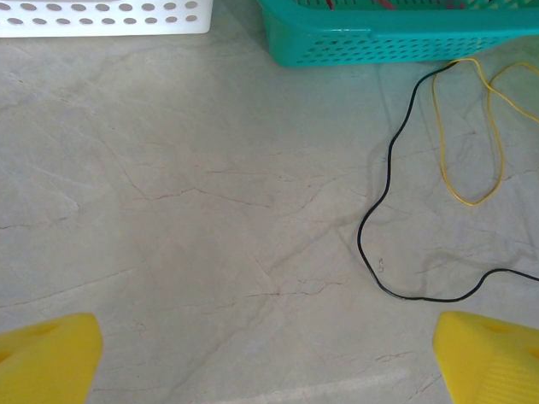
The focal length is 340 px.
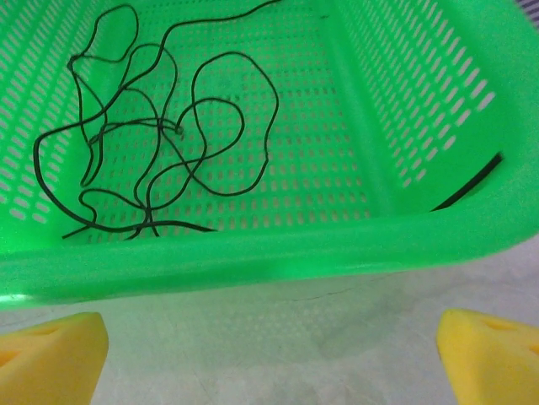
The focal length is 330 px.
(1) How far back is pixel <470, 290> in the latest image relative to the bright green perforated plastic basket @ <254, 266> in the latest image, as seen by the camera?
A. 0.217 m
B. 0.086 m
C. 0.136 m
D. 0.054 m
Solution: B
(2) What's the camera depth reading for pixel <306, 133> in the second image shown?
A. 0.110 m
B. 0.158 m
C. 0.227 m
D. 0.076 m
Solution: C
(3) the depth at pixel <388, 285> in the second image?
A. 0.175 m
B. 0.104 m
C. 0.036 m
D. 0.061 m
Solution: A
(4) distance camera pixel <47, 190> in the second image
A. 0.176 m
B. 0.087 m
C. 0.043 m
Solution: A
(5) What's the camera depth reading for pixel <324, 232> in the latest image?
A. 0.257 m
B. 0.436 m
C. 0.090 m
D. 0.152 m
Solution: C
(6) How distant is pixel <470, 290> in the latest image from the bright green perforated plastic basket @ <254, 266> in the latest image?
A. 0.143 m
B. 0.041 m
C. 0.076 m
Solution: A
